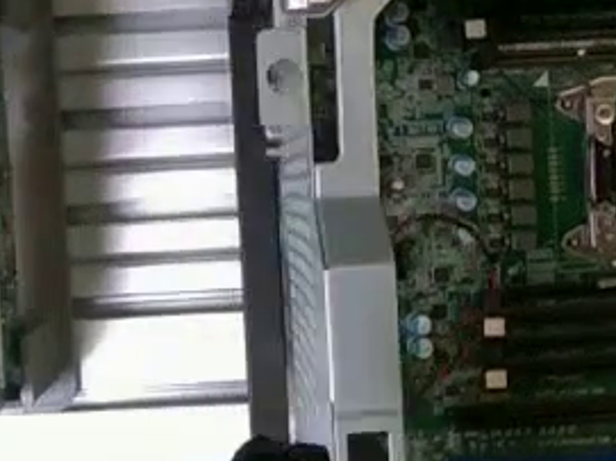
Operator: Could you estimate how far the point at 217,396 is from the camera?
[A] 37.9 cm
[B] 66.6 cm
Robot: [A]
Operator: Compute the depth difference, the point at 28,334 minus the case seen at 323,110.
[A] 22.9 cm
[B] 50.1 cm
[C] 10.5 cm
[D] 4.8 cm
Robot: [C]
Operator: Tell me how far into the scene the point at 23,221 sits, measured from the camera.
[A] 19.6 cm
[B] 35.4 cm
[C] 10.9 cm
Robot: [B]
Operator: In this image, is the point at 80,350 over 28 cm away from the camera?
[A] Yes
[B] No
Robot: [A]
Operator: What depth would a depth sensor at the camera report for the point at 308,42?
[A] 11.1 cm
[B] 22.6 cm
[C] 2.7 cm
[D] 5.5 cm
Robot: [B]
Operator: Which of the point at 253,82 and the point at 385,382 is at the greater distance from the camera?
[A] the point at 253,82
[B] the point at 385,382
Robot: [A]
